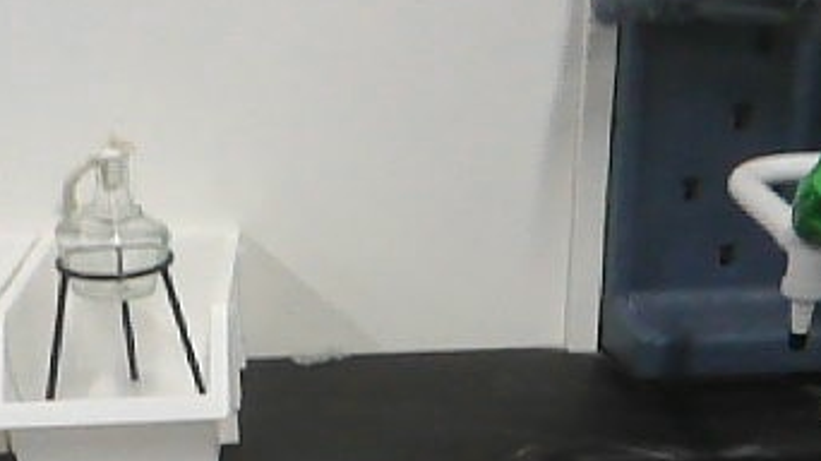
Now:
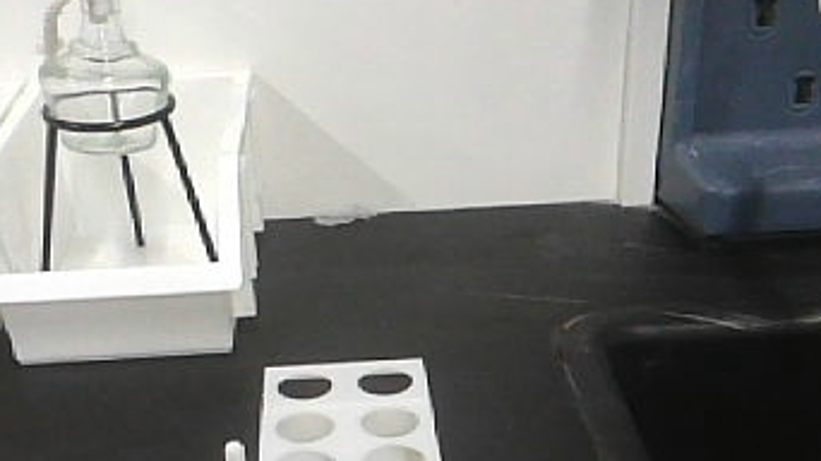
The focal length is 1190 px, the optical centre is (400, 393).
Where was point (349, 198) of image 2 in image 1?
[325, 340]
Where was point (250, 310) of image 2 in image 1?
[234, 437]
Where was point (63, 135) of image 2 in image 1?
[73, 283]
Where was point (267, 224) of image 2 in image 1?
[250, 362]
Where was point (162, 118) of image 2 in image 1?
[161, 270]
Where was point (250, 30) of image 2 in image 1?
[241, 193]
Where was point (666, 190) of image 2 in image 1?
[607, 338]
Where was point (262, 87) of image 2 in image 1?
[250, 245]
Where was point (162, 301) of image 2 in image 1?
[156, 428]
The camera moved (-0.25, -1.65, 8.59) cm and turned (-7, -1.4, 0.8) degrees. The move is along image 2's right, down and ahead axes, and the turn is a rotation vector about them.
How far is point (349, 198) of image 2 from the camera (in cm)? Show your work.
Match in image 1: (325, 340)
Lens distortion: small
Corrected for the turn = (325, 340) rotated by (7, 1.4, -0.8) degrees = (352, 194)
Shift in y = 194 − 198 = -4 px, too small to triangulate
Estimated depth ≈ 90.0 cm
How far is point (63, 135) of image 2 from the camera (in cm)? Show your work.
Match in image 1: (73, 283)
Lens distortion: small
Corrected for the turn = (73, 283) rotated by (7, 1.4, -0.8) degrees = (96, 140)
Shift in x = 96 − 63 = 33 px
Pixels from centre = 96 − 400 = -304 px
Depth = (focal length × move right − pixels from centre × move ahead) / shift = (1190 × (-0.25) − (-304) × 8.59) / 33 = (-297.5 − (-2611.36)) / 33 = 2313.86 / 33 = 70.1 cm
